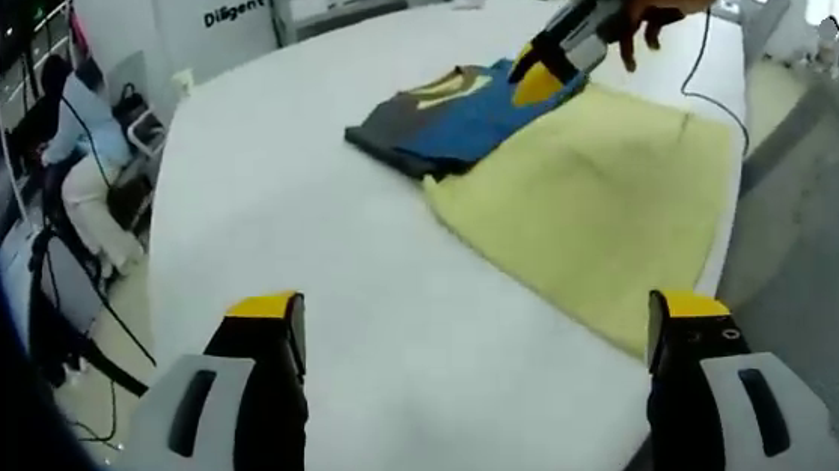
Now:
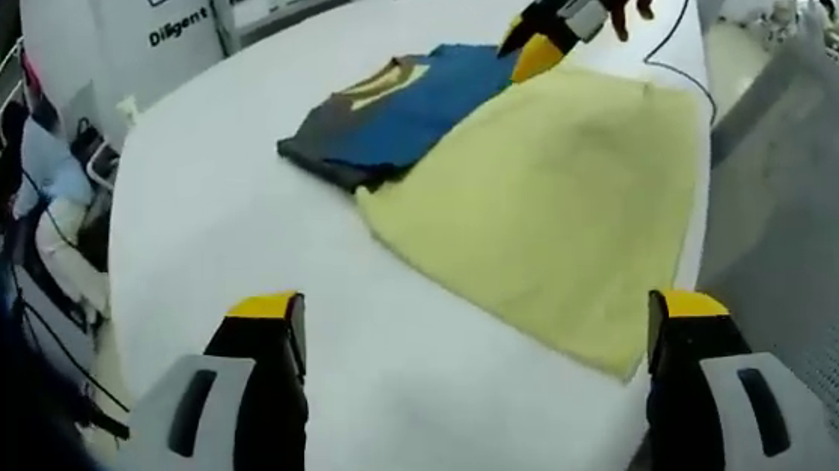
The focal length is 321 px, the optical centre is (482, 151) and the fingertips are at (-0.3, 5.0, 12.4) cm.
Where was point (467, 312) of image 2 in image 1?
[520, 295]
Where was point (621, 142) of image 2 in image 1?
[659, 162]
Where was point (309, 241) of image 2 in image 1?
[374, 220]
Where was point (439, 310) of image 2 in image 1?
[494, 290]
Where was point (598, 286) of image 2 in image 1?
[631, 283]
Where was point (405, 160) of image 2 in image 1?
[470, 157]
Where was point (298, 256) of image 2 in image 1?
[359, 236]
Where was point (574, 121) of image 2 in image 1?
[620, 140]
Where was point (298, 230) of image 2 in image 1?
[363, 210]
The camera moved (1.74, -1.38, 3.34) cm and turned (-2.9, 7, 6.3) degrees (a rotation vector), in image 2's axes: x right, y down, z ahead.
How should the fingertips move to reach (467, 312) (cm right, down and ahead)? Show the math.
In image 1: (520, 295)
Lens distortion: too large to triangulate
Estimated depth ≈ 17.7 cm
Right of the camera ≈ -0.9 cm
Down from the camera ≈ 9.8 cm
Offset = (right, down, depth) − fingertips = (-0.9, 9.8, 17.7) − (-0.3, 5.0, 12.4) = (-0.6, 4.8, 5.3) cm
Is that point where the fingertips would close? no
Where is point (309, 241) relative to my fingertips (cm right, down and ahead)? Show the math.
In image 1: (374, 220)
Lens distortion: too large to triangulate
Estimated depth ≈ 22.1 cm
Right of the camera ≈ -13.7 cm
Down from the camera ≈ 7.2 cm
Offset = (right, down, depth) − fingertips = (-13.7, 7.2, 22.1) − (-0.3, 5.0, 12.4) = (-13.4, 2.2, 9.7) cm
Is that point where the fingertips would close? no
